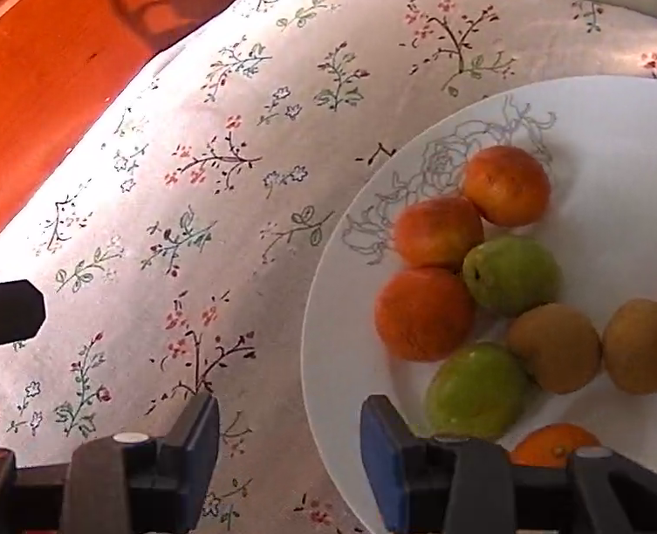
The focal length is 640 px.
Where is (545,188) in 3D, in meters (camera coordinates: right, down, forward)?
(0.078, -0.028, 0.223)

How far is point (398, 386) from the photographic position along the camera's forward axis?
22.1 cm

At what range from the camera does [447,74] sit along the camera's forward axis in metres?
0.304

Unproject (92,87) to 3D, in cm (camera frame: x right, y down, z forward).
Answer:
(-15.5, -11.9, 39.9)

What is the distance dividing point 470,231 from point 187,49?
27.7 cm

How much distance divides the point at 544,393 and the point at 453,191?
3.59 inches

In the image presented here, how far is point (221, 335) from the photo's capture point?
27.1cm

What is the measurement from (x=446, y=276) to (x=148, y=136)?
0.757ft

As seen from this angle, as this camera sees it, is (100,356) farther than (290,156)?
No

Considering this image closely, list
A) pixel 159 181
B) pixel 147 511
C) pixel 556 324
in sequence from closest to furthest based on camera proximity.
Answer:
pixel 147 511, pixel 556 324, pixel 159 181

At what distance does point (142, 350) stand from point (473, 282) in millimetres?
156

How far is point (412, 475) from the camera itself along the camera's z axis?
97mm

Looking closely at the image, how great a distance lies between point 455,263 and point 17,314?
143mm

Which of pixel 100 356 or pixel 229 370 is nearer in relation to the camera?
pixel 229 370

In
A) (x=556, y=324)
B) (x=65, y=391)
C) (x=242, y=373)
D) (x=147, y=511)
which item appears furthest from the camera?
(x=65, y=391)

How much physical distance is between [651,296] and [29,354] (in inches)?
11.41

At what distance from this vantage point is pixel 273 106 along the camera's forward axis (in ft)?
1.132

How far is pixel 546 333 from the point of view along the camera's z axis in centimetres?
18.8

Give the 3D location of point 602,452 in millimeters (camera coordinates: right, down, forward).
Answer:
(41, 27, 88)

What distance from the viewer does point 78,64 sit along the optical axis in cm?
38.6

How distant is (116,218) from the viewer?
34.8cm

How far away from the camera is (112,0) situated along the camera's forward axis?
38.1 cm

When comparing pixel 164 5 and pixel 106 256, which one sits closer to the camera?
pixel 106 256
